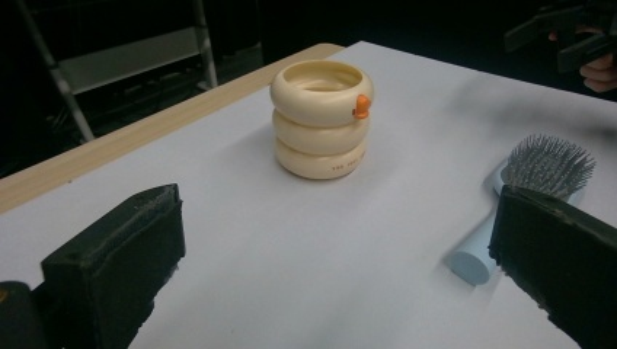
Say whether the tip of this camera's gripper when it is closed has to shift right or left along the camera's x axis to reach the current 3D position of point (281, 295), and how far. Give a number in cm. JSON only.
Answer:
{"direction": "left", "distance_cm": 3.0}

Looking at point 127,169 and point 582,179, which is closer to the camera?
point 582,179

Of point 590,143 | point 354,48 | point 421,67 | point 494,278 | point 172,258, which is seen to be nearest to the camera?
point 172,258

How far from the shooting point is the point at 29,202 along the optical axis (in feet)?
1.00

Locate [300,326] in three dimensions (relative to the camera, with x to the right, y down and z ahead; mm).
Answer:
(-4, 107, 219)

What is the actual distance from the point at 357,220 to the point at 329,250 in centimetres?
4.5

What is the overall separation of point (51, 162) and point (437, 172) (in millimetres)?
463

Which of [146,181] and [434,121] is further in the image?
[434,121]

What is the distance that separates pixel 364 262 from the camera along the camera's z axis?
261 mm

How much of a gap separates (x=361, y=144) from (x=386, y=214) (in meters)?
0.08

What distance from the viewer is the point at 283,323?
0.724ft

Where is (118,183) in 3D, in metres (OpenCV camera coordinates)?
(-0.197, 0.011, 0.327)

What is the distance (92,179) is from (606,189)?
549mm

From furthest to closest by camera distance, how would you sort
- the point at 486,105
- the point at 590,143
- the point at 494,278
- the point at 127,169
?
the point at 486,105, the point at 590,143, the point at 127,169, the point at 494,278

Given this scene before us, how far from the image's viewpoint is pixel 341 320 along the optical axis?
0.22 m

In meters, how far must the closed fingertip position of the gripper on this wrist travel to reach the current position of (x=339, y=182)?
0.23

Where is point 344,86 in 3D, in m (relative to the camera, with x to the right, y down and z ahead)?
(0.040, -0.094, 0.339)

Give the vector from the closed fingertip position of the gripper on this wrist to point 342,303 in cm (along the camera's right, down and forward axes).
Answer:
(1.6, 9.0, 12.1)

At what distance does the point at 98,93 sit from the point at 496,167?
6.386 feet

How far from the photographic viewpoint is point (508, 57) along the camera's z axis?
60.7 centimetres

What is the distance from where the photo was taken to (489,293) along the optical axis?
0.795 feet

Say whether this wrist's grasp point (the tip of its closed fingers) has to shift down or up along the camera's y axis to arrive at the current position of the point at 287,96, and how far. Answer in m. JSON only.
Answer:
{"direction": "up", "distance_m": 0.076}

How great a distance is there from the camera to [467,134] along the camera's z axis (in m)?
0.41

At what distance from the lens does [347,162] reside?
1.056 feet

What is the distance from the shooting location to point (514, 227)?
79 millimetres

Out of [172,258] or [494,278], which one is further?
[494,278]

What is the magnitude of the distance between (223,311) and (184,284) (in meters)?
0.04
